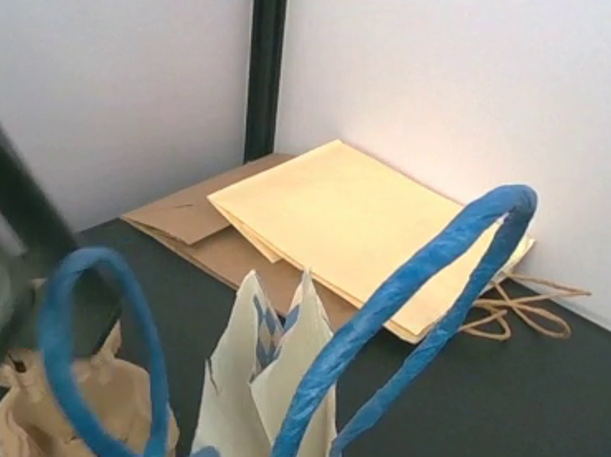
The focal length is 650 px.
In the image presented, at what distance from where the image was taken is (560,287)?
0.664 meters

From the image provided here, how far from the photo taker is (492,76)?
2.151 ft

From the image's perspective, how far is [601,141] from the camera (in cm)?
60.2

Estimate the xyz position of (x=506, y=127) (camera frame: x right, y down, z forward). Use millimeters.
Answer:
(194, -96, 661)

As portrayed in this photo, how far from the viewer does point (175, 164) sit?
2.691 feet

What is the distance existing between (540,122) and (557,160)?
39 millimetres

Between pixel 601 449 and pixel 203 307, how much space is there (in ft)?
1.125

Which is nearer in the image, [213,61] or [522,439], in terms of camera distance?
[522,439]

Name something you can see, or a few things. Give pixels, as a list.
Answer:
- bag (273, 370)
- cardboard cup carrier (66, 436)

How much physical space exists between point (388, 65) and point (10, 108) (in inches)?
15.67

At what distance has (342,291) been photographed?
0.590 meters

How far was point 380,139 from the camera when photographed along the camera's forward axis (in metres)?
0.774

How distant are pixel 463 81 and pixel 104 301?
60.6 centimetres

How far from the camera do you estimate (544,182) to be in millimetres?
650

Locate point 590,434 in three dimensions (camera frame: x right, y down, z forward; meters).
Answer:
(0.220, 0.160, 0.504)

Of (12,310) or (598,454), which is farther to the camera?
(598,454)

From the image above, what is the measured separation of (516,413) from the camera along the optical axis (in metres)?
0.514

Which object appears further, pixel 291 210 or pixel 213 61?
pixel 213 61
